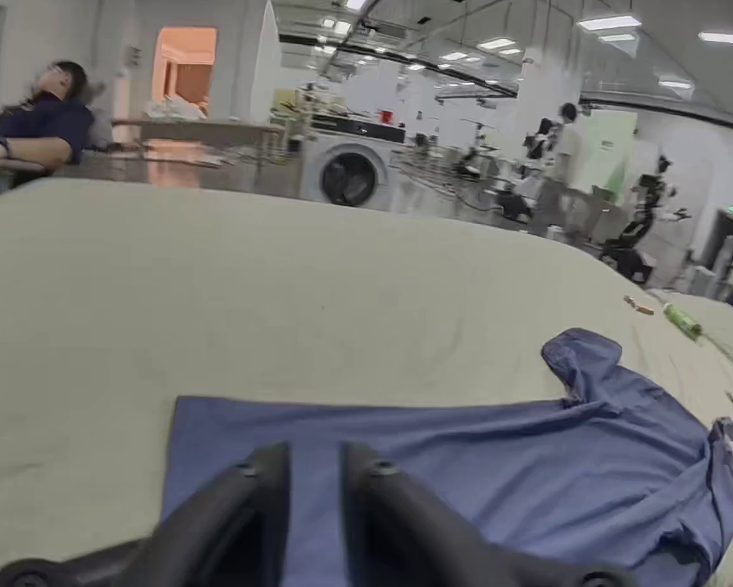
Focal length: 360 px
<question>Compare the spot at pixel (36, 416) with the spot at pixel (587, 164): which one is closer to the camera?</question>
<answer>The spot at pixel (36, 416) is closer.</answer>
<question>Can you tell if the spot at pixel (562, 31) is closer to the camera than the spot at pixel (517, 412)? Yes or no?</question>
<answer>No.</answer>
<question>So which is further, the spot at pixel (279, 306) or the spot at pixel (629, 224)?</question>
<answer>I'd go with the spot at pixel (629, 224).</answer>
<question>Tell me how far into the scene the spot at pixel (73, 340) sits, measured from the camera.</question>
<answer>Depth: 29.8 centimeters.</answer>
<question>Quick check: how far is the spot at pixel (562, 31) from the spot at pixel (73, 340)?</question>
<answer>867.1 centimeters</answer>
